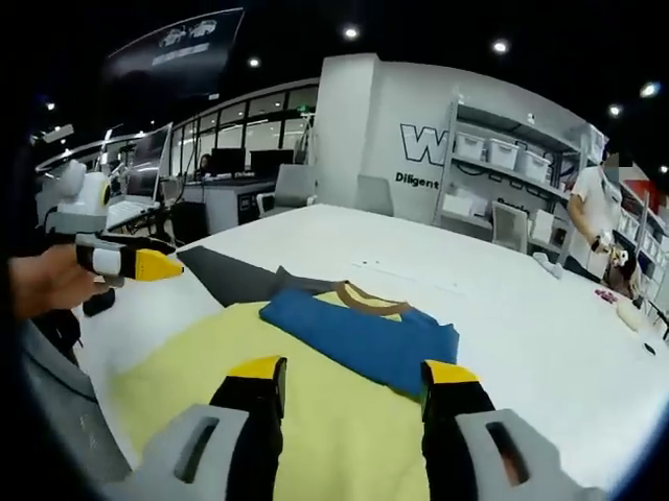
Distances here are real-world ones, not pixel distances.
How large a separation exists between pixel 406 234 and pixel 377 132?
211.4 centimetres

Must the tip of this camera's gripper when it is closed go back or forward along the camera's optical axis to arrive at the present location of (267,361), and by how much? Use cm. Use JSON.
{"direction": "back", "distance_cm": 3.0}

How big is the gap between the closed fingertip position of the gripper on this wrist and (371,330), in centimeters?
18.5

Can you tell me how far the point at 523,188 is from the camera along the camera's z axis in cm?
186.5

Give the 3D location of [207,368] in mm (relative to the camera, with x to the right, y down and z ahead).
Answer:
(-169, 129, 204)

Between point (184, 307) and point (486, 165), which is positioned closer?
point (184, 307)

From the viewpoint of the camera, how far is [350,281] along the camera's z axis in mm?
443

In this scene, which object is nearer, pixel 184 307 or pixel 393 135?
pixel 184 307

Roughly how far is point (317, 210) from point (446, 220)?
5.292 feet

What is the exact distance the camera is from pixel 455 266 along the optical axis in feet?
1.88

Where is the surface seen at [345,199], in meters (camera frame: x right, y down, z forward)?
(-0.024, -0.717, 2.472)

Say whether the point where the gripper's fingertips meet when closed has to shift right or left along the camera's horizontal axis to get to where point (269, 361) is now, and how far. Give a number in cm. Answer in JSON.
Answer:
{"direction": "left", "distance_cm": 5.0}

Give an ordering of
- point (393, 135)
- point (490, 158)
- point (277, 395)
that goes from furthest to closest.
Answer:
1. point (393, 135)
2. point (490, 158)
3. point (277, 395)

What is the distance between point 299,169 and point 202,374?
2.32m

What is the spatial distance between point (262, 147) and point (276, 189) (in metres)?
1.92

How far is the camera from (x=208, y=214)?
2.01m

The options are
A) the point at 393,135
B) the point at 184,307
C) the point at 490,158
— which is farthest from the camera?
the point at 393,135

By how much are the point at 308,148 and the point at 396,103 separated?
120.5 cm

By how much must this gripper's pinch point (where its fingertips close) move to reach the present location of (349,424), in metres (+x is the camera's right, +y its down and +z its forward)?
(-0.009, 0.106, 0.048)

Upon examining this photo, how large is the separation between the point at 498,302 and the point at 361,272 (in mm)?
329

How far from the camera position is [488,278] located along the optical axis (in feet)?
1.74

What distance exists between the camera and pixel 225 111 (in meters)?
3.33

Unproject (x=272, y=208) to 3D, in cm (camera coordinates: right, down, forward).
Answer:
(-78.9, -56.6, 217.4)

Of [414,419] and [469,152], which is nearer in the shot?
[414,419]

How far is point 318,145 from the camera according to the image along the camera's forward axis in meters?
2.36

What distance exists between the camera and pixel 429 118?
6.694 ft

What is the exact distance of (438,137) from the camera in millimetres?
2086
